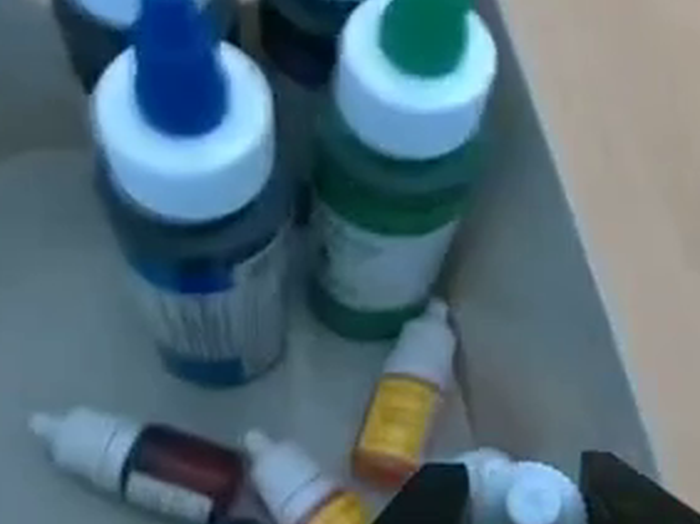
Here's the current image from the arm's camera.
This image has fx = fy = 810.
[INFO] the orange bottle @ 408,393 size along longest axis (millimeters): 52
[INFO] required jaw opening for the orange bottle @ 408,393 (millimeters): 16
